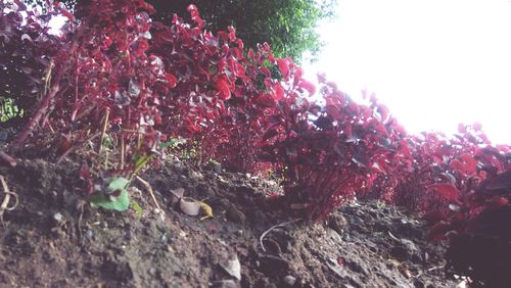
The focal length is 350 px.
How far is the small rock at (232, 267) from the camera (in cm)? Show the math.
Edges: (227, 259), (240, 280)
Physical span ~ 3.1 cm
Span in pixels = sqrt((240 - 227)**2 + (280 - 259)**2) = 25 px
Depth = focal length * physical span / span in pixels = 350 * 3.1 / 25 = 43.4 cm
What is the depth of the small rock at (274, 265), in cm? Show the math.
Edges: (258, 266), (289, 266)
Physical span ~ 4.0 cm
Span in pixels = 289 - 258 = 31 px
Depth = focal length * physical span / span in pixels = 350 * 4.0 / 31 = 45.2 cm
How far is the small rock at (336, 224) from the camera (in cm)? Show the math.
Edges: (328, 218), (345, 229)
Physical span ~ 3.8 cm
Span in pixels = sqrt((345 - 328)**2 + (229 - 218)**2) = 20 px
Depth = focal length * physical span / span in pixels = 350 * 3.8 / 20 = 66.5 cm
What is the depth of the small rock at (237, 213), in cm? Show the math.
Edges: (227, 207), (244, 222)
Physical span ~ 3.5 cm
Span in pixels = sqrt((244 - 227)**2 + (222 - 207)**2) = 23 px
Depth = focal length * physical span / span in pixels = 350 * 3.5 / 23 = 53.3 cm
